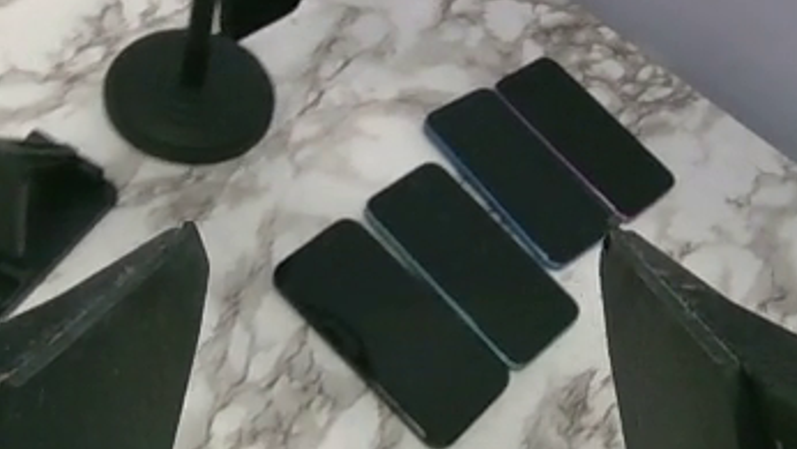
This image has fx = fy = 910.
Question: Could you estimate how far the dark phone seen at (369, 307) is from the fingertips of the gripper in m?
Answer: 0.405

